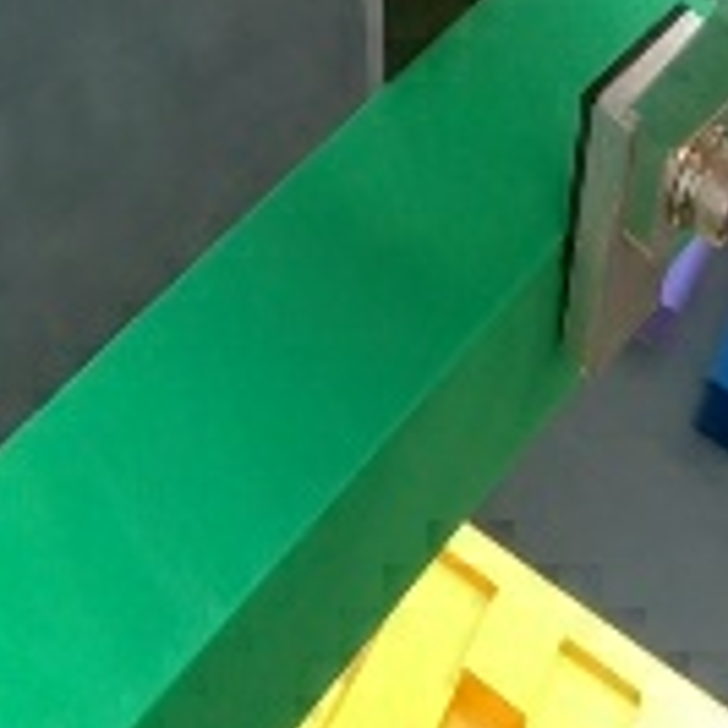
What is the true 3D distance from the surface at (13,697) to the surface at (643,440)? 0.420 meters.
From the camera, how far is the surface at (643,440)? 0.479 meters.
Hey, which is nearer the camera, the surface at (13,697) or the surface at (418,270)? The surface at (13,697).
What's the straight distance from the surface at (134,604) over to the surface at (270,287)? 0.042 meters.
Not the pixel distance, the real one: how far is the surface at (2,681) from the surface at (484,588)? 0.303 meters.
Please identify which of the surface at (270,287) and the surface at (134,604) is nearest the camera. The surface at (134,604).
Estimate the distance from the camera to the surface at (484,588). 0.395 meters.
